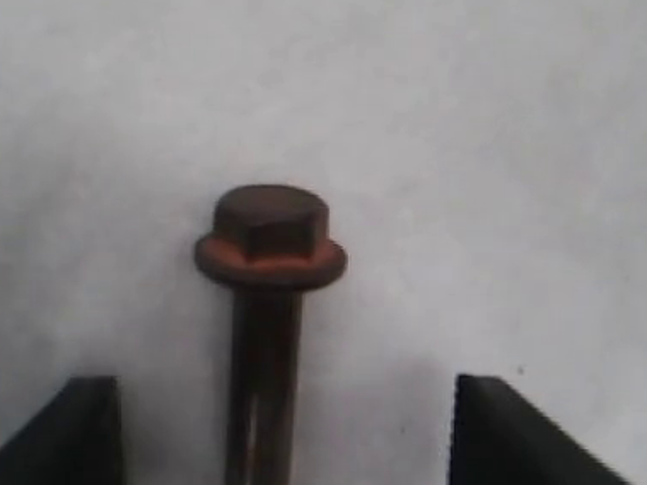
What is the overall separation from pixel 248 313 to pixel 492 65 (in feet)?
0.177

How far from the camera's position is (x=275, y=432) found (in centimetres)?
12.5

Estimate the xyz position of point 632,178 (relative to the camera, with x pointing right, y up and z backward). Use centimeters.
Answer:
(5.2, 1.1, -14.7)

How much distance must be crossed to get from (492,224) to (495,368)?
26 millimetres

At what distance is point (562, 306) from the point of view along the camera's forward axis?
14.9 centimetres

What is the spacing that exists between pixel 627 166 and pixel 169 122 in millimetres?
78

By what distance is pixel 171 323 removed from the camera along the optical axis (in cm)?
12.4

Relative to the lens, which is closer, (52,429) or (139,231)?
(52,429)

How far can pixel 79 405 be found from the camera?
0.104m

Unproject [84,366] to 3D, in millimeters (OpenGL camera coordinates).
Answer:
(-35, -18, -121)

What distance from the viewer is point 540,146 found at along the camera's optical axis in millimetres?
139

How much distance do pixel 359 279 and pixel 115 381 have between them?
4.1 centimetres

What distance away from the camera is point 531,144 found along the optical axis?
5.43 inches

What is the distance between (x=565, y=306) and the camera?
0.149 meters

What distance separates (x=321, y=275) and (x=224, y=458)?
0.038 m

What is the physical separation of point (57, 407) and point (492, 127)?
77 mm

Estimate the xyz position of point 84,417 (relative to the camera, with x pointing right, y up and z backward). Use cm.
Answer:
(-2.9, -2.1, -10.1)

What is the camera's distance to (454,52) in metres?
0.129

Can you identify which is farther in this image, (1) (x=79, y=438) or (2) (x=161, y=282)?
(2) (x=161, y=282)

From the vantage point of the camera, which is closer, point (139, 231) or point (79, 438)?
point (79, 438)

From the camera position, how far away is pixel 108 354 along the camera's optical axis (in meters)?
0.122
